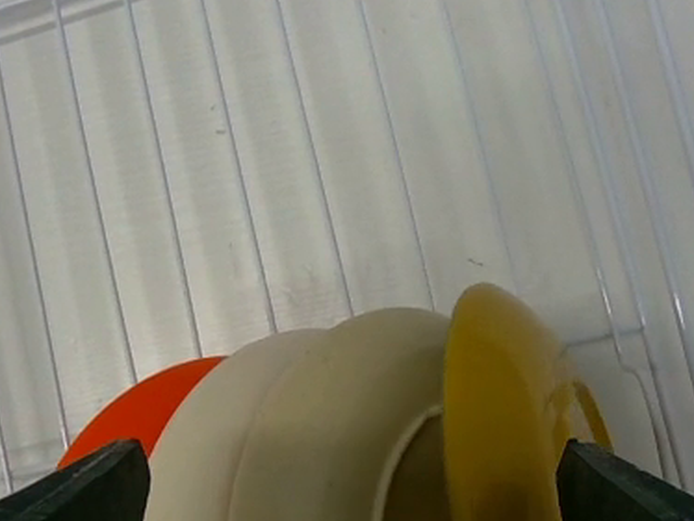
hand lateral shift for the rack @ (225, 154): 2 inches left.
distance camera to the rack @ (225, 154): 12 inches.
the orange-red plate @ (160, 405) left-right offset: 2 inches left.
